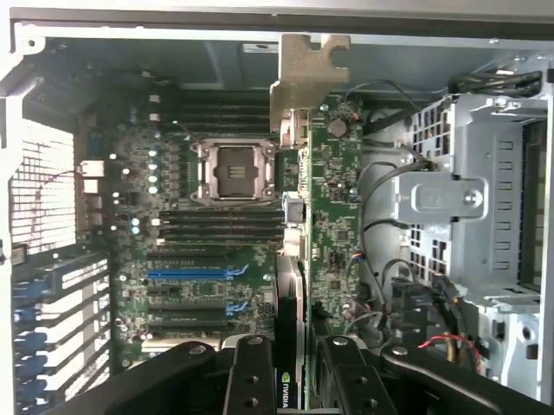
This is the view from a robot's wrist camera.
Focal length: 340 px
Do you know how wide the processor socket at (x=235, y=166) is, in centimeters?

about 8.4 centimeters

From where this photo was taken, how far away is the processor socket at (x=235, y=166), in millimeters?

about 385 millimeters

